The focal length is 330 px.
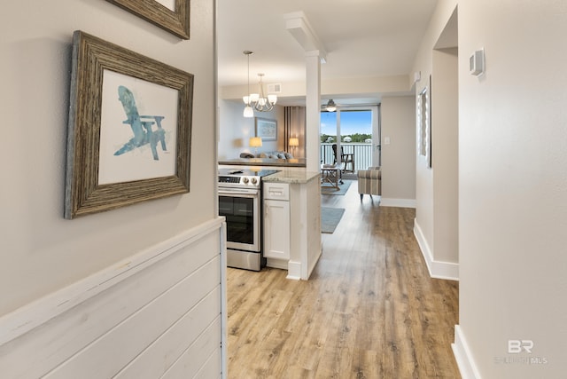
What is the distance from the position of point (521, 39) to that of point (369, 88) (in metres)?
5.05

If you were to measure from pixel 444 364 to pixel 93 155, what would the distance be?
1945 millimetres

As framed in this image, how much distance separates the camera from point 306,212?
3.01 m

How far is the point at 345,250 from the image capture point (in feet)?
12.4

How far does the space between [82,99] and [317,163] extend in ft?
9.93

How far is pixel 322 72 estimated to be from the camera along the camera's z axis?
5.55 metres

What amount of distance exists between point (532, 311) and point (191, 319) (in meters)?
1.13

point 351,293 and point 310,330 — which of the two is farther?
point 351,293

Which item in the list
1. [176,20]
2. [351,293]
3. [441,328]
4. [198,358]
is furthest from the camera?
[351,293]

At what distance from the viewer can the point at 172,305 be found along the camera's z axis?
113 cm

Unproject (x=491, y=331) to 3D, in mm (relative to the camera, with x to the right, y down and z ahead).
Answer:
(866, 591, 1389)

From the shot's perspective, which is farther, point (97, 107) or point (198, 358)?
point (198, 358)

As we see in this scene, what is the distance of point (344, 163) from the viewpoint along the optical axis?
11109 millimetres

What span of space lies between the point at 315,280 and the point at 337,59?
10.5 feet

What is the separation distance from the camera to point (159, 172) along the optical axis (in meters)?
1.04

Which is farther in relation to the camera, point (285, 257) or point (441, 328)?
point (285, 257)

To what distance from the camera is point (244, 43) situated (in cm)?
411

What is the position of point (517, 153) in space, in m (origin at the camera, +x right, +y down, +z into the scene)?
(0.78, -0.12, 1.11)

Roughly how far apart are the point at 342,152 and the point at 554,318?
33.7ft

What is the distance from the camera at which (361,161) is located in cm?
1139

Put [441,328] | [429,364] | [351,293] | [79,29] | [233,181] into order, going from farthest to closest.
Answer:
1. [233,181]
2. [351,293]
3. [441,328]
4. [429,364]
5. [79,29]

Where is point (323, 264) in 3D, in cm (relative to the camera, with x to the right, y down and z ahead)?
(41, 75, 338)

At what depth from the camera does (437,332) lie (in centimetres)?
210
